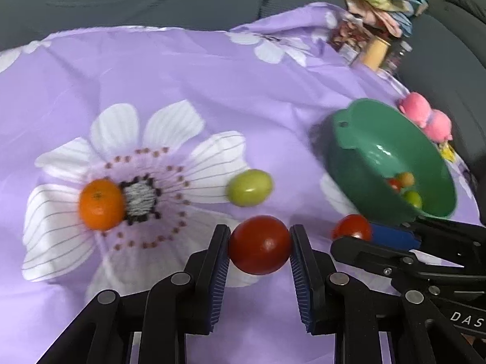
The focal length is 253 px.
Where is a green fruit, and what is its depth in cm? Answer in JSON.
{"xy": [250, 187], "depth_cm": 23.5}
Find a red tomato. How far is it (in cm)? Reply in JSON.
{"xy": [259, 246], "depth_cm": 10.2}
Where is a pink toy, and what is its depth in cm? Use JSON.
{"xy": [427, 115], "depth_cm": 56.8}
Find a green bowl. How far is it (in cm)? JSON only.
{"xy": [365, 127], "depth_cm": 36.8}
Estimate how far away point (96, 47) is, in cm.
31.6
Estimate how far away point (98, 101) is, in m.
0.25
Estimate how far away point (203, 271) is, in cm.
8.3
